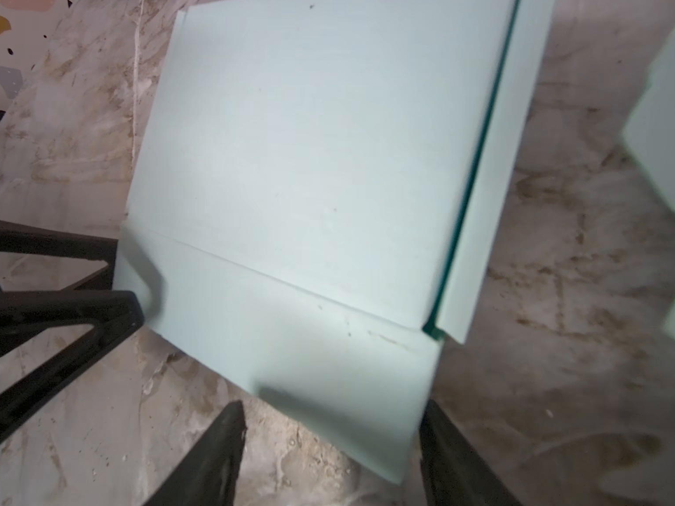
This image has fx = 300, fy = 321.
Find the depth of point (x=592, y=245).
Depth: 10.6 centimeters.
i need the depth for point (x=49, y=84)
Looks like 32.7 centimeters.
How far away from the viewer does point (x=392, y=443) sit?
I'd estimate 7.9 centimeters.
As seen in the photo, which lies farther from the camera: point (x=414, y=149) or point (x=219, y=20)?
That's point (x=219, y=20).
